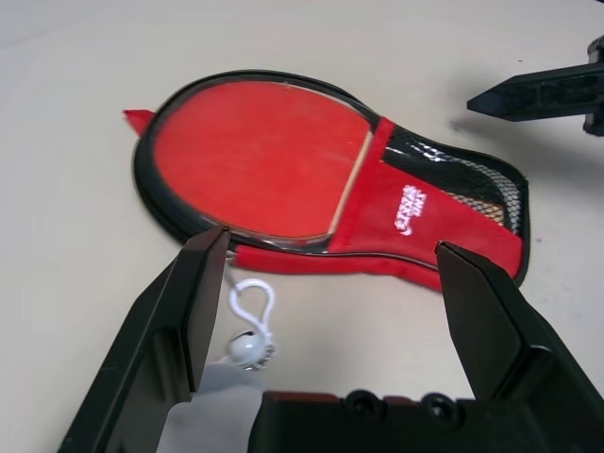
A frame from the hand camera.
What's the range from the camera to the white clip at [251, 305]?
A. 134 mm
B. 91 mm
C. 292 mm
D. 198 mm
D
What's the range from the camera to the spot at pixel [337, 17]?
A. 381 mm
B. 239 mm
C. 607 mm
A
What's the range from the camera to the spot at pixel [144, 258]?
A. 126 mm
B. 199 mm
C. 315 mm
B
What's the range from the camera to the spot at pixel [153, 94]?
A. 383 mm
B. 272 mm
B
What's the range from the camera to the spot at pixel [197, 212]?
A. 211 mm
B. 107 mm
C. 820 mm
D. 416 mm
A
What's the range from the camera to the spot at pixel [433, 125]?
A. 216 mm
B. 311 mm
B
